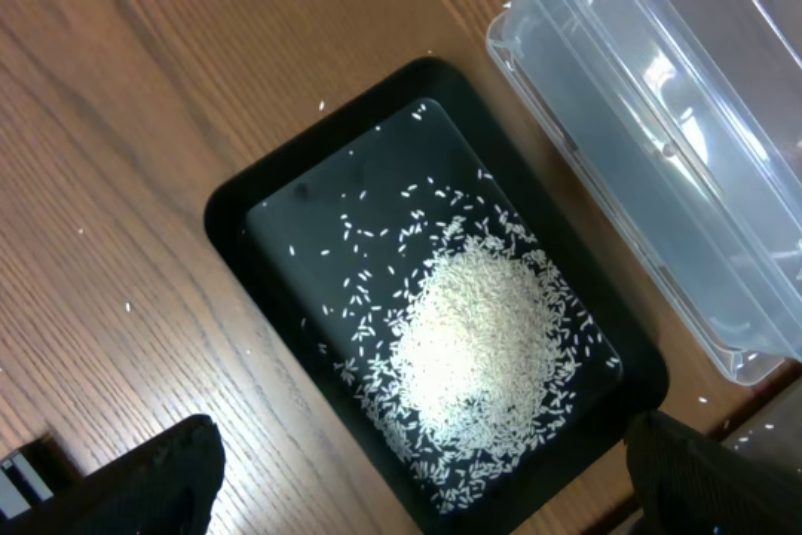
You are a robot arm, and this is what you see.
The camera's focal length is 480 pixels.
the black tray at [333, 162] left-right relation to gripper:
Left.
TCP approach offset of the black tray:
25.5cm.
